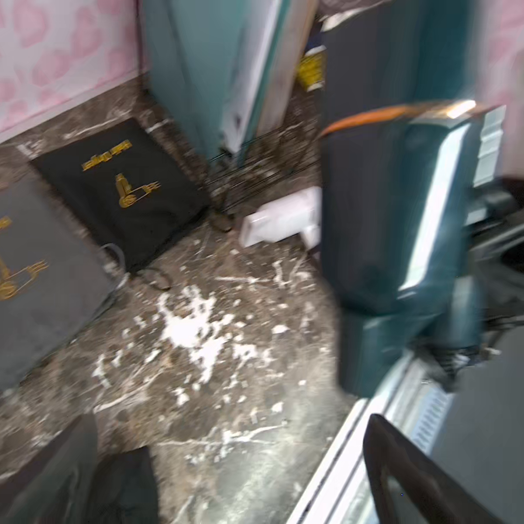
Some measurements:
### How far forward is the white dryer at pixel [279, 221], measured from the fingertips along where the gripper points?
15.7in

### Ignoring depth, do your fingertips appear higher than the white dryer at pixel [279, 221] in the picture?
no

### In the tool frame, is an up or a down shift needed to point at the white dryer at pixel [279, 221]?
down

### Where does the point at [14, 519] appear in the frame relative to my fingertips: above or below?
below

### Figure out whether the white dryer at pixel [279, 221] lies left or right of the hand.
right

